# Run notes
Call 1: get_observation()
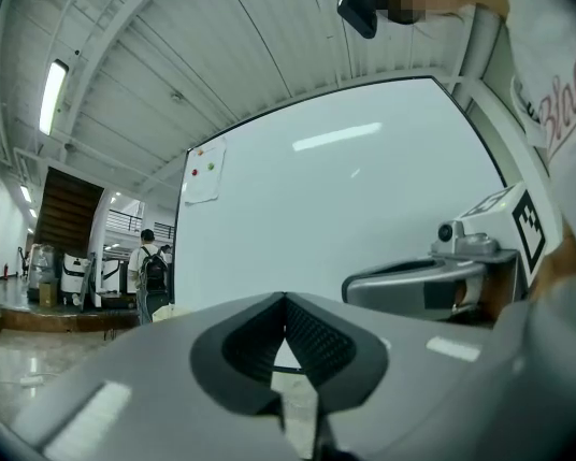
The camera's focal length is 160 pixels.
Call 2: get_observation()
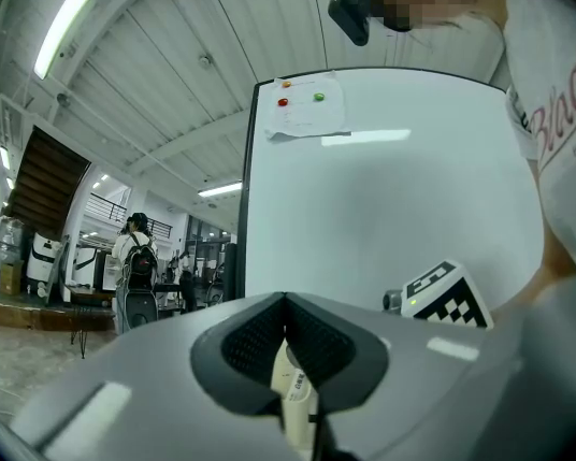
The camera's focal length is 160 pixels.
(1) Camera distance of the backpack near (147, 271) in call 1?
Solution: Around 146.7 cm.
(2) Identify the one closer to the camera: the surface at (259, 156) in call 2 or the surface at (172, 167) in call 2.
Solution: Looks like the surface at (259, 156) in call 2.
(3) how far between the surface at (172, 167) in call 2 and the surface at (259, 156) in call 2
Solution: Just about 282.5 cm.
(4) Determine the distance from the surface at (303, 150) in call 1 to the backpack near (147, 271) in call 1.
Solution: Straight line: 203.7 cm.
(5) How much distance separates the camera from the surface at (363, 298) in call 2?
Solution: 22.7 cm from the camera.
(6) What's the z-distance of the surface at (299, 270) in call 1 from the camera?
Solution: It's roughly 39.4 cm from the lens.
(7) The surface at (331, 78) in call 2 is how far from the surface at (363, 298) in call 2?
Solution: Straight line: 56.6 cm.
